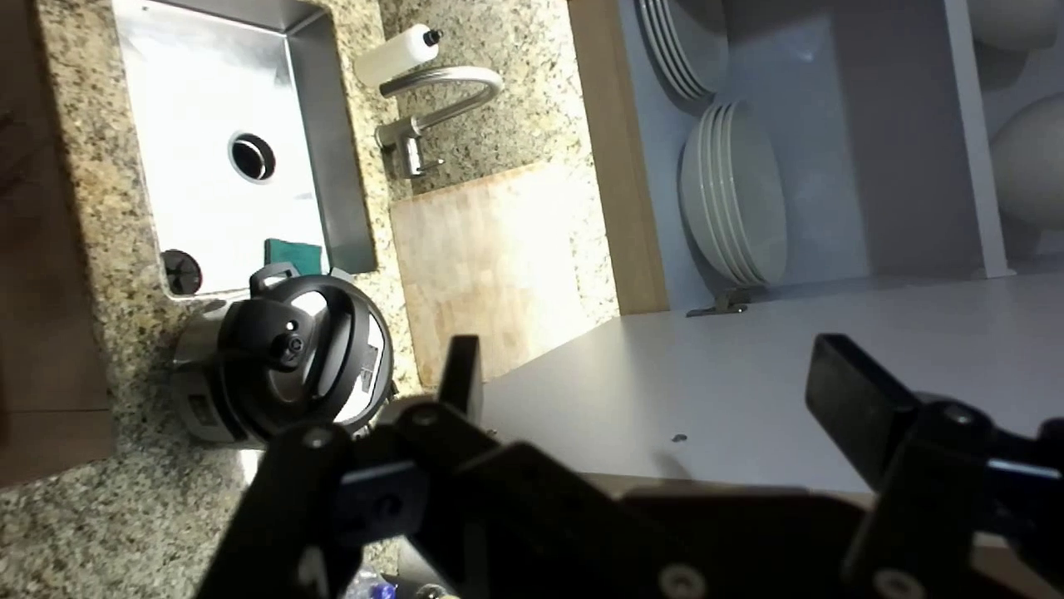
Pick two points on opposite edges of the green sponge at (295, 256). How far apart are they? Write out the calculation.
Real span ~ 10.3 cm
Edges: (265, 252), (320, 261)
Span in the image = sqrt((320 - 265)**2 + (261 - 252)**2) = 56 px
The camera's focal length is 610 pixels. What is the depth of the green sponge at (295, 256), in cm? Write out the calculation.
Distance from the camera = focal length * real span / span in the image = 610 * 10.3 / 56 = 112.2 cm
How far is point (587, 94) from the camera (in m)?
0.715
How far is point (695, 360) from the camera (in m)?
0.459
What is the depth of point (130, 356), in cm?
81.8
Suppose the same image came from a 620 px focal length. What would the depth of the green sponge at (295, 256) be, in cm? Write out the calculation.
Distance from the camera = focal length * real span / span in the image = 620 * 10.3 / 56 = 114.0 cm
